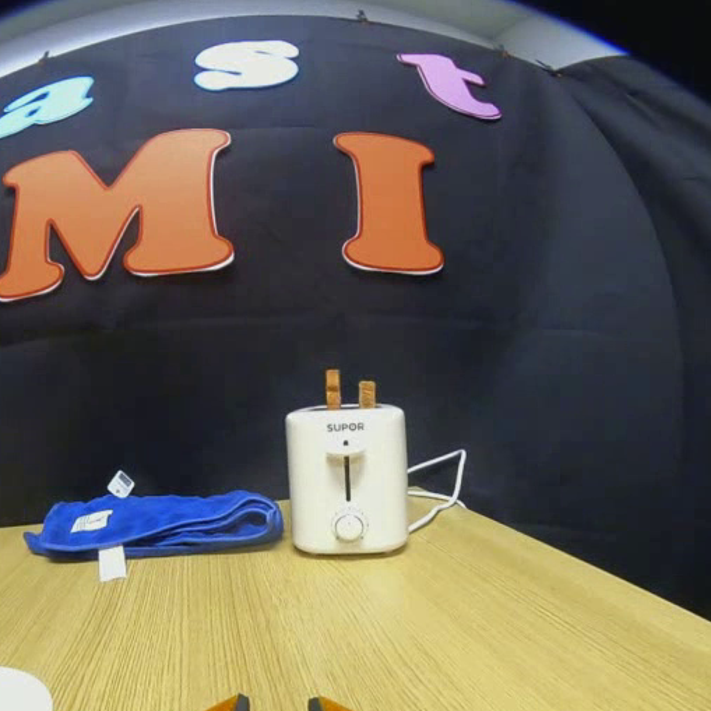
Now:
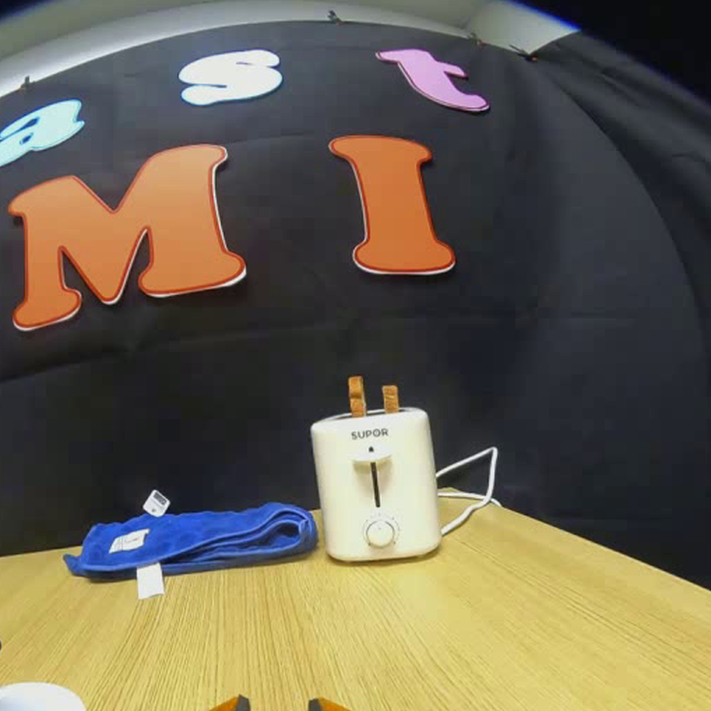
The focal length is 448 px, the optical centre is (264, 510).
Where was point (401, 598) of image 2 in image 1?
[367, 593]
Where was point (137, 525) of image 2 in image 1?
[101, 506]
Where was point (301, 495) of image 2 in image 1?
[269, 484]
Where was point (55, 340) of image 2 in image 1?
[32, 313]
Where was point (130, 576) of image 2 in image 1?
[92, 557]
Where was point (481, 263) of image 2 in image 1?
[469, 267]
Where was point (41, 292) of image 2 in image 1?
[24, 264]
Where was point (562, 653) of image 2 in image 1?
[528, 655]
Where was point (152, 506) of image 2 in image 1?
[117, 487]
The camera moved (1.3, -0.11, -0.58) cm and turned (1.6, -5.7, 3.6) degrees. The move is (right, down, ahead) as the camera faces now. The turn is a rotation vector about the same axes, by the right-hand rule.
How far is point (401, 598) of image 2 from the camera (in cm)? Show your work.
In image 1: (367, 593)
Lens distortion: too large to triangulate
Depth by eye ≈ 37.3 cm
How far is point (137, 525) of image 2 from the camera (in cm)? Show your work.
In image 1: (101, 506)
Lens distortion: too large to triangulate
Depth by eye ≈ 66.1 cm
